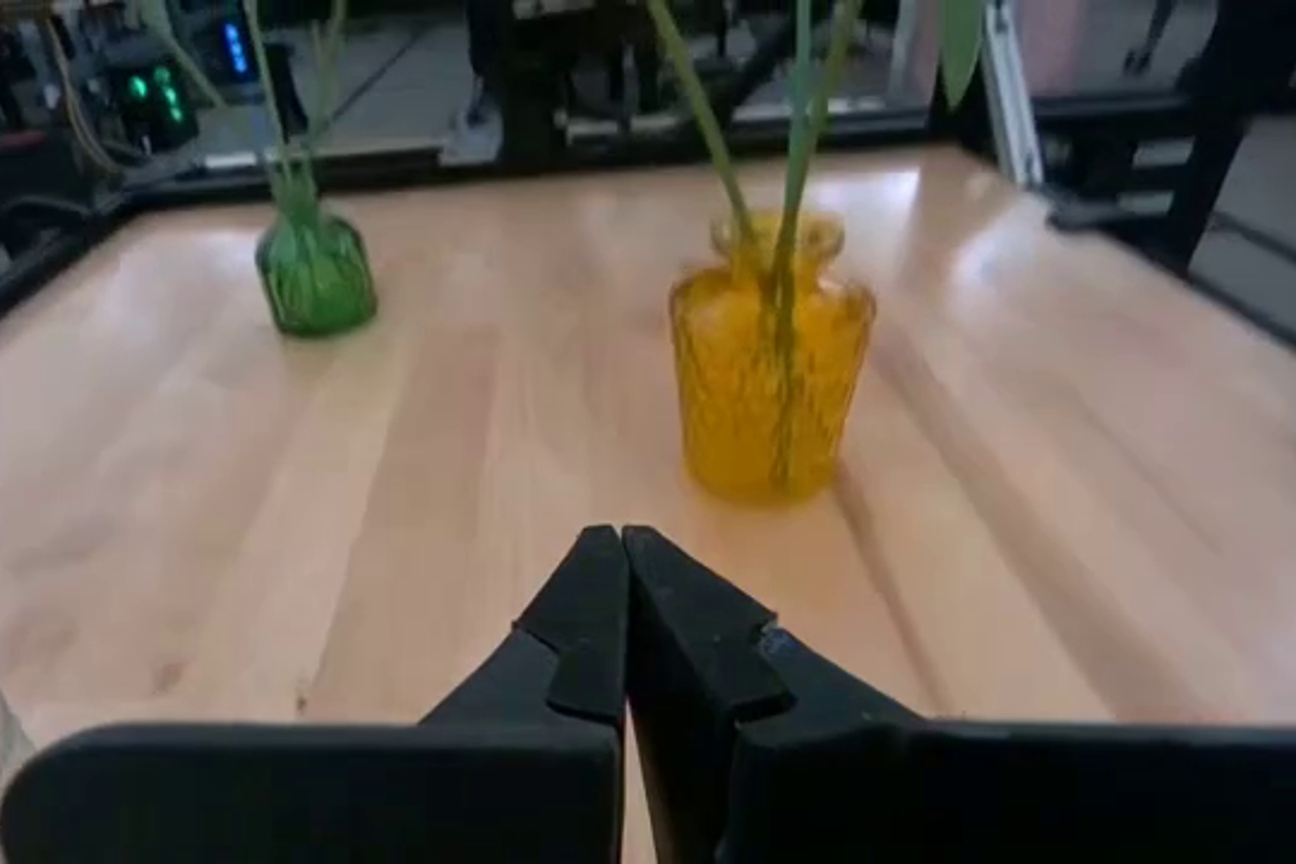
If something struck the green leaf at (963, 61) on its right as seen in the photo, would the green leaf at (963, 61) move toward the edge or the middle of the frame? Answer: the middle
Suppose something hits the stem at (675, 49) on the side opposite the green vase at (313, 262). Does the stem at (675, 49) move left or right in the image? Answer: left
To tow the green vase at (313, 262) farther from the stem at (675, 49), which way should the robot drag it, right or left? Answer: left
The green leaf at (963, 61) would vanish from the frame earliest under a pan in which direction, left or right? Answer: left
